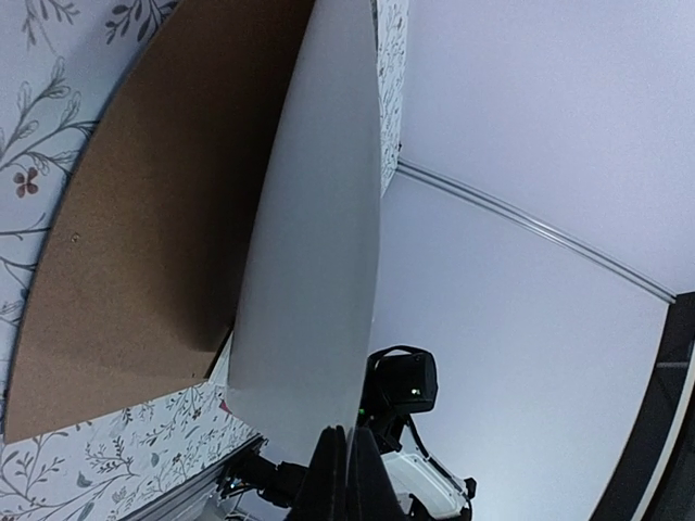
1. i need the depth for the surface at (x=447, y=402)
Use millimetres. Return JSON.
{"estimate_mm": 823}
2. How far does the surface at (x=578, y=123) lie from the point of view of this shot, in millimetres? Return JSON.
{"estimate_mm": 509}
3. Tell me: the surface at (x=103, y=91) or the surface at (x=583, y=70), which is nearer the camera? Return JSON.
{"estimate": "surface at (x=103, y=91)"}
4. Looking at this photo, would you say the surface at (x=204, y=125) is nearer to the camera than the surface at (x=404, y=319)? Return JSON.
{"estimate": true}
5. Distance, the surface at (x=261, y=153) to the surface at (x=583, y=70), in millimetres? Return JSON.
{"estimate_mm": 471}
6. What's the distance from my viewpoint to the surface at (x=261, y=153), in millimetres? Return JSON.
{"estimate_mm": 265}
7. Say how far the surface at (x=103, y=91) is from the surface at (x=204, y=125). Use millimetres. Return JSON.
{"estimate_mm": 73}
